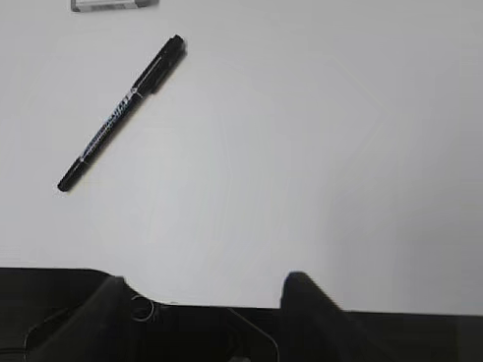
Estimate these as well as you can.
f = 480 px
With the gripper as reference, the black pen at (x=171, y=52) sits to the left.
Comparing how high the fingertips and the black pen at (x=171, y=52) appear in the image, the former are lower.
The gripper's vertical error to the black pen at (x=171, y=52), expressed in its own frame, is 3.4 centimeters up.
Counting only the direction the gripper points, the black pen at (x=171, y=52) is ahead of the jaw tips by 25.3 centimeters.
